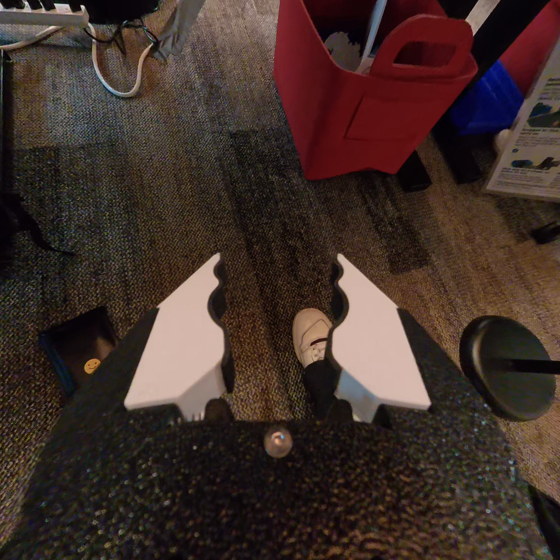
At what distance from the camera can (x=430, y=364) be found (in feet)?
0.232

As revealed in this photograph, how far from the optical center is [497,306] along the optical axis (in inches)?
25.47

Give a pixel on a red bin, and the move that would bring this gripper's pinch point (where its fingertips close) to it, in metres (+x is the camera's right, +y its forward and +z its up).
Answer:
(364,99), offset (0.162, 0.300, 0.334)

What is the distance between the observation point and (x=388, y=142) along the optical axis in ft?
1.867

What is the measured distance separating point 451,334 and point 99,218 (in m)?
0.896

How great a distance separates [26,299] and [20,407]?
7.73 inches

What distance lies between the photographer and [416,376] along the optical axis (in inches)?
2.65

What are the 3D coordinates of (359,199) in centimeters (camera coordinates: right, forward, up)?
(22.7, 66.9, 23.0)

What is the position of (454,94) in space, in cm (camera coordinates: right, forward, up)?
(35.9, 48.4, 38.3)

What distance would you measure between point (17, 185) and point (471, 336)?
1.120 m

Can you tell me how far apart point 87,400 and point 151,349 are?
0.062ft

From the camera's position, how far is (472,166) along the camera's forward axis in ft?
2.403

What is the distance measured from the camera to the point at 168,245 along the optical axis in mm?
542

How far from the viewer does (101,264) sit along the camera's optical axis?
0.506 m

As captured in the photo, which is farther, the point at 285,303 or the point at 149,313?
the point at 285,303

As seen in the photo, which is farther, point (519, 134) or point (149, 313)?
point (519, 134)

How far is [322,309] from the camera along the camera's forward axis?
559mm

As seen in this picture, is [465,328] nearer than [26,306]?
No
